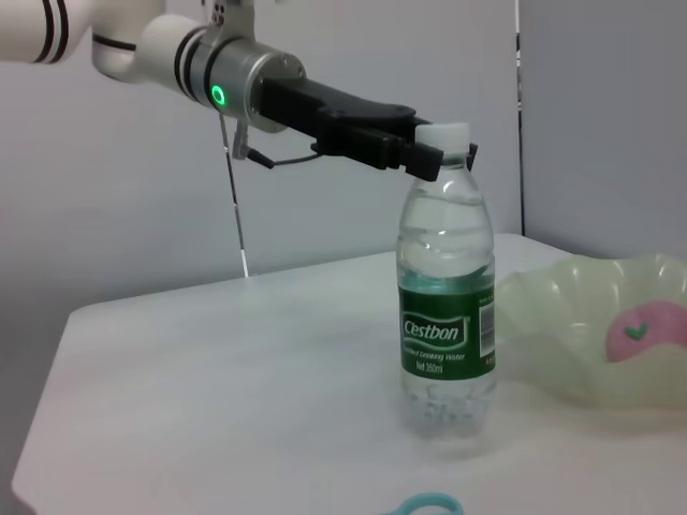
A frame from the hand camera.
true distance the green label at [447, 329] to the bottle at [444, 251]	5 centimeters
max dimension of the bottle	21 centimeters
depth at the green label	40 centimeters
